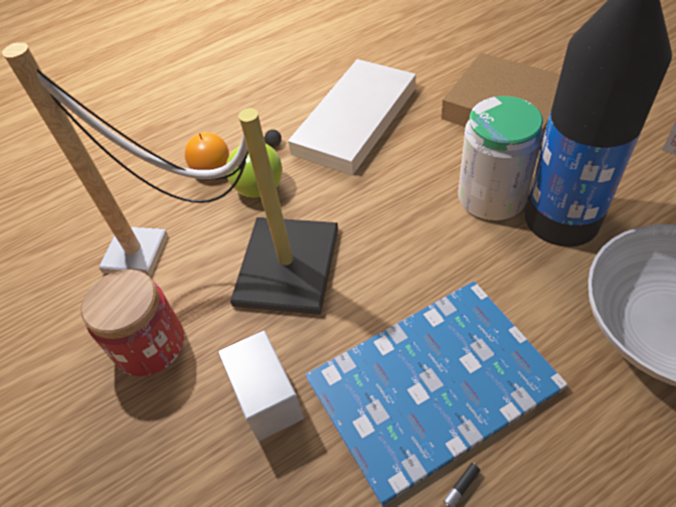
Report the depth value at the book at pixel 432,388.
57.9 centimeters
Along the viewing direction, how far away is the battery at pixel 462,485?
52.1 centimeters
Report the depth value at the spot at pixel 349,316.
65.0 centimeters
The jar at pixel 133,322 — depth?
55.5 centimeters
